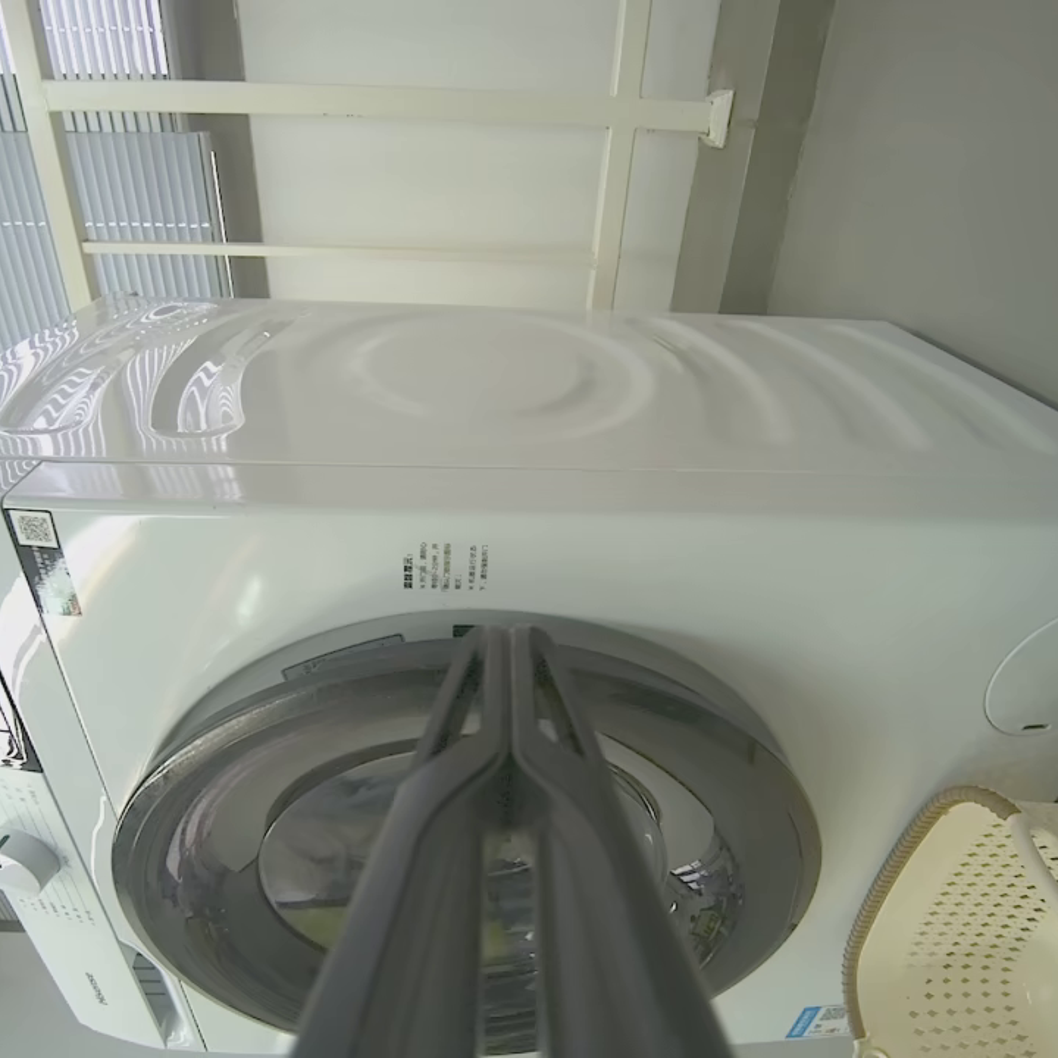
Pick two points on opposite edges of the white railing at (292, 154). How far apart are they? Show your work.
Actual span ~ 78.4 cm
Endpoints: (33, 154), (634, 154)
Apparent span = 634 - 33 = 601 px
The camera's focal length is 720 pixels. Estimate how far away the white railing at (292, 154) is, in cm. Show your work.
Distance from the camera = focal length * actual span / apparent span = 720 * 78.4 / 601 = 93.9 cm
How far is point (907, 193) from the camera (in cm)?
68.8
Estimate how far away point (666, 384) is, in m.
0.530
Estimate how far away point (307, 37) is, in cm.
92.5
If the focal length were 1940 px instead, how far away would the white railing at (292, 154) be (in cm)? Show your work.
Distance from the camera = focal length * actual span / apparent span = 1940 * 78.4 / 601 = 253.1 cm
